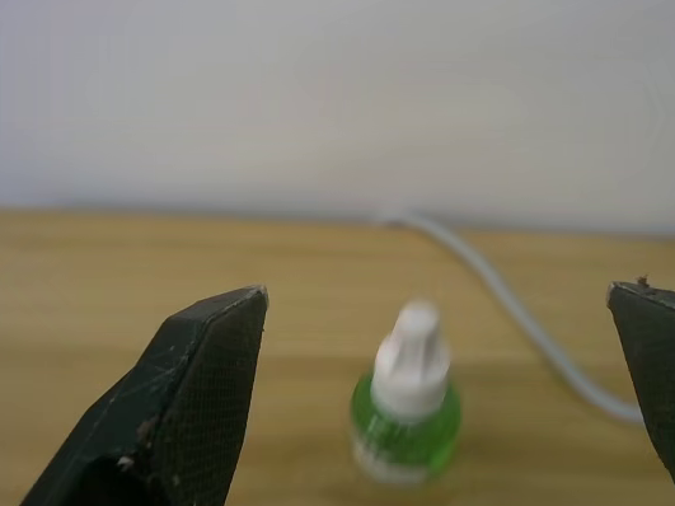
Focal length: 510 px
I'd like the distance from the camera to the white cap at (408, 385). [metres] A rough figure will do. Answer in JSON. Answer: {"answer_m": 0.17}
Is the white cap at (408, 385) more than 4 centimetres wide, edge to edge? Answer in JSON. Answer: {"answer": false}
